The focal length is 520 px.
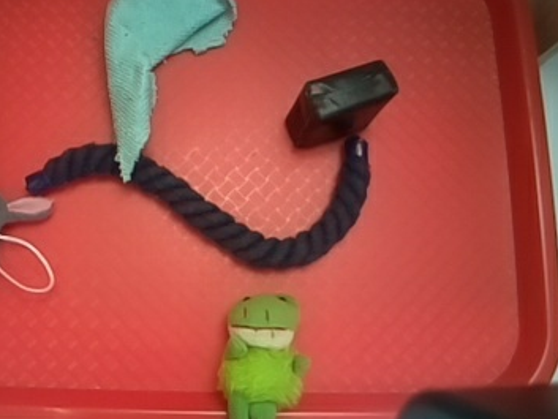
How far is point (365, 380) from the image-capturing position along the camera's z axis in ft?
0.957

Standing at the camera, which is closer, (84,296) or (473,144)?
(84,296)

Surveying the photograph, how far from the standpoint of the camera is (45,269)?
274 mm

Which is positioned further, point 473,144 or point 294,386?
point 473,144

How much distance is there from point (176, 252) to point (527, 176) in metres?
0.209

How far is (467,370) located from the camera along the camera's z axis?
0.989ft

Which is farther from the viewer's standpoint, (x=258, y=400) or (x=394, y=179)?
(x=394, y=179)

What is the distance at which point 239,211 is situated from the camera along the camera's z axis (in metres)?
0.299

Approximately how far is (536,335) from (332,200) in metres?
0.139

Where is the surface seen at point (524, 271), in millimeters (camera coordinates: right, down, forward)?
(142, 35, 317)

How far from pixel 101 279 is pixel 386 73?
7.34 inches

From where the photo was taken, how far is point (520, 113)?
0.331 meters

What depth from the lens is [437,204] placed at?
1.045ft

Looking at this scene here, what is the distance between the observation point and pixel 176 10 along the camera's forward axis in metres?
0.305

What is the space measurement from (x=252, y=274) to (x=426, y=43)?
17.8 cm

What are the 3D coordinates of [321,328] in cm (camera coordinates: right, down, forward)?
(2.5, 6.6, 29.3)

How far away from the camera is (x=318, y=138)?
0.303 meters

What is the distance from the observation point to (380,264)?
0.306 meters

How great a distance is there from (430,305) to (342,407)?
0.077 meters

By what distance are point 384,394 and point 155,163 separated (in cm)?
18.0

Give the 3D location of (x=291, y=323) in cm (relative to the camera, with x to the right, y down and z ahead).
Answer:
(0.7, 5.8, 27.0)
